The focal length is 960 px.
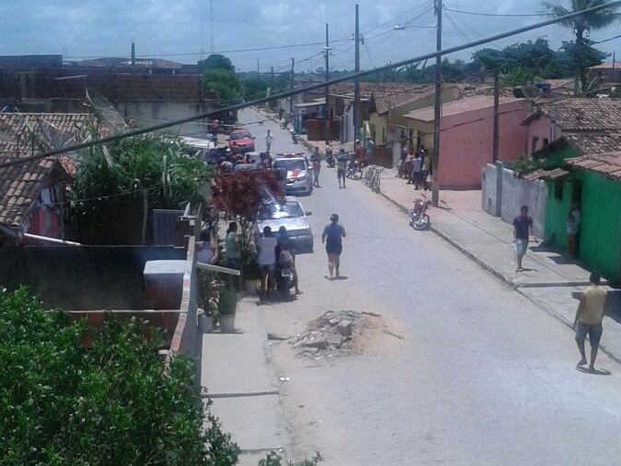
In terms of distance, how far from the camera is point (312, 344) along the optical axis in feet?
50.5

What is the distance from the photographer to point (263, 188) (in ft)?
65.8

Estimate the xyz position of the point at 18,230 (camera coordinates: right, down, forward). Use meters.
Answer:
(-3.99, -0.03, 13.12)

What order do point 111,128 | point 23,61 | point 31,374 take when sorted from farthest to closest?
point 23,61
point 111,128
point 31,374

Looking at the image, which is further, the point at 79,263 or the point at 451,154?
the point at 451,154

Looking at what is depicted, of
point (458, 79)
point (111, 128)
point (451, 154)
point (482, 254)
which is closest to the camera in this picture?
point (111, 128)

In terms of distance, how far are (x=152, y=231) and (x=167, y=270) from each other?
31.0 ft

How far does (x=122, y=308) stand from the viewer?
1425cm

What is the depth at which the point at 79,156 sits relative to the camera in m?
20.0

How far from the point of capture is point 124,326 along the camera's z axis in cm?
648

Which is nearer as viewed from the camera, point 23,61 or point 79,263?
point 79,263

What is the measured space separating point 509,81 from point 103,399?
58.7 meters

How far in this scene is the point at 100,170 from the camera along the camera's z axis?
1981 cm

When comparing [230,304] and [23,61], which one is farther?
[23,61]

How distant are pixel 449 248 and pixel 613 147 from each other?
5159 millimetres

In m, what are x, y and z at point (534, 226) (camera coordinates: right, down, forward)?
(6.17, -0.17, 26.29)

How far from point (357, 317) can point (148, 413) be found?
36.3ft

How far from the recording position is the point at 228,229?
792 inches

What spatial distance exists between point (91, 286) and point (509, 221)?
17362mm

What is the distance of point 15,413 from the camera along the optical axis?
4948mm

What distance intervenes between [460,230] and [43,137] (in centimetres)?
1315

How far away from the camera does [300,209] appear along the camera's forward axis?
25585 mm

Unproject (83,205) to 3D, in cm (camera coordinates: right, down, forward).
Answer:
(-473, -57, 2002)
